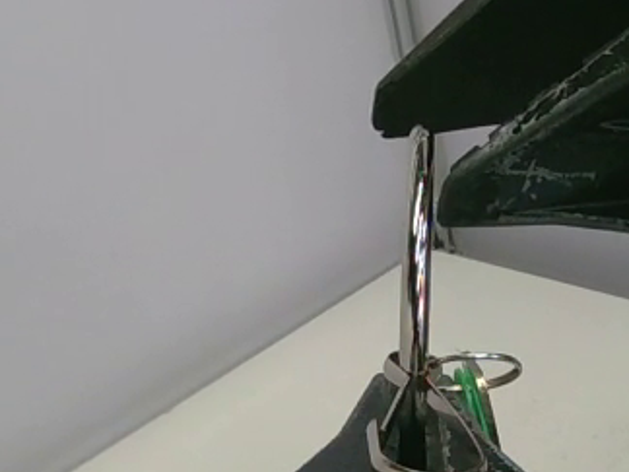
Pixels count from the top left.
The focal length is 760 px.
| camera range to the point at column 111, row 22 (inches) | 29.6 |
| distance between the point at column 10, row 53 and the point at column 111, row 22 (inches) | 3.8 |
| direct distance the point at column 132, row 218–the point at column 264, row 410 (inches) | 9.2 |
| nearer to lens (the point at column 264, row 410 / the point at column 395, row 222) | point at column 264, row 410 |
